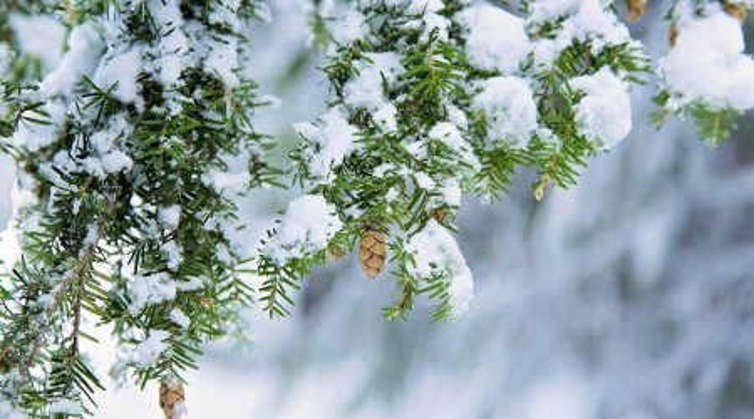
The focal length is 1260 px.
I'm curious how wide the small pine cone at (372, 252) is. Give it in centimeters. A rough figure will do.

~1 cm

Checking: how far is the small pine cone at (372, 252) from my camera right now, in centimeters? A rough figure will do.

~49 cm

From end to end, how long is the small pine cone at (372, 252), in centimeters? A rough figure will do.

~2 cm

